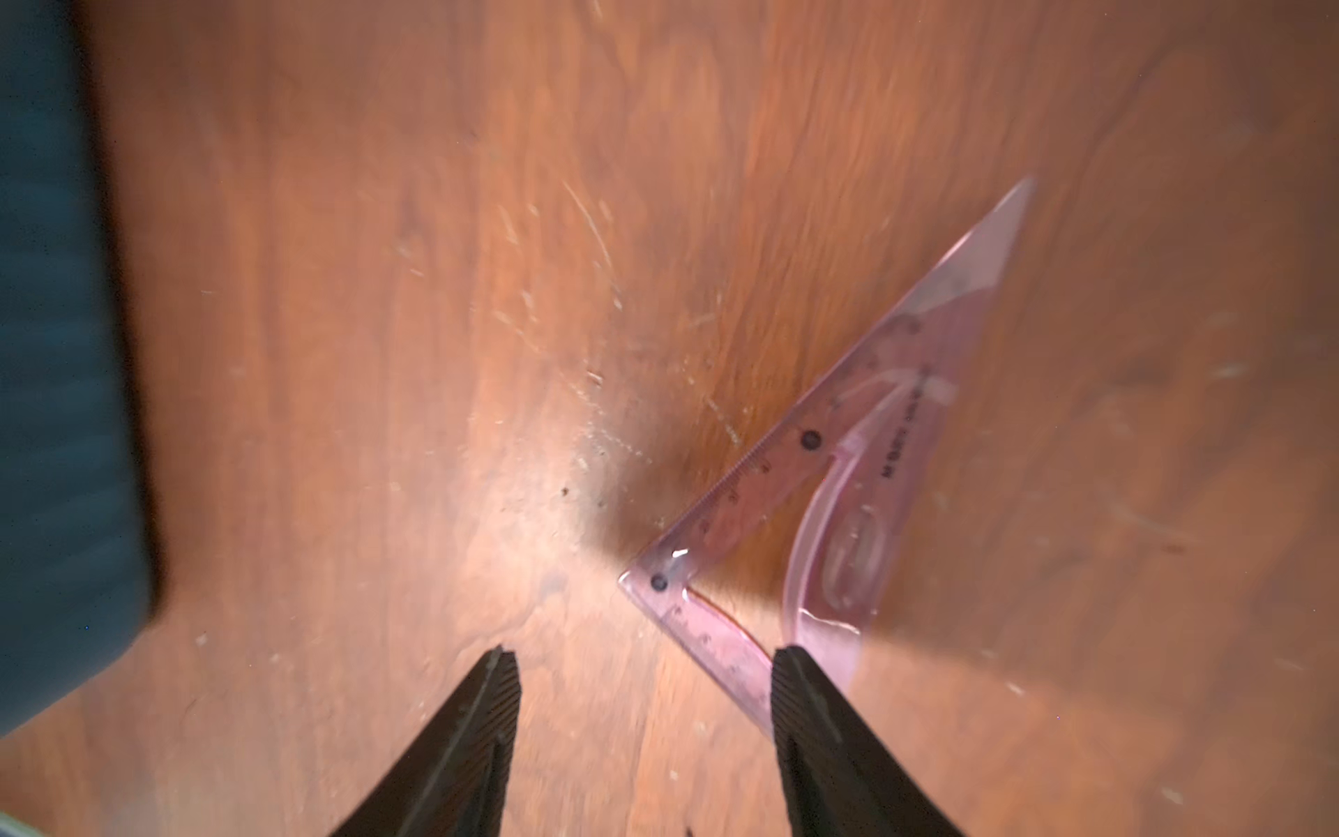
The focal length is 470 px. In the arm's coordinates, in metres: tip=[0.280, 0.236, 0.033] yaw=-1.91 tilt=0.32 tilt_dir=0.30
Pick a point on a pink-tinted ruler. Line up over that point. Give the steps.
Pink-tinted ruler: at (858, 434)
Where the gripper would land: (673, 608)
Gap right in the image ≈ 0.040 m
Gap up in the image ≈ 0.044 m
Image right, in the arm's axes = (cos(yaw), sin(yaw)) = (cos(-1.91), sin(-1.91)) = (-0.333, -0.943)
Image up, in the arm's axes = (-sin(yaw), cos(yaw)) = (0.943, -0.333)
Move = gap right × image right + gap up × image up = 0.040 × (-0.333, -0.943) + 0.044 × (0.943, -0.333) = (0.028, -0.052) m
New position = tip + move = (0.280, 0.236) + (0.028, -0.052) = (0.308, 0.184) m
Distance to move = √(0.028² + (-0.052)²) = 0.059 m
Lined up already (within 0.02 m)? 0.059 ≥ 0.02, so no
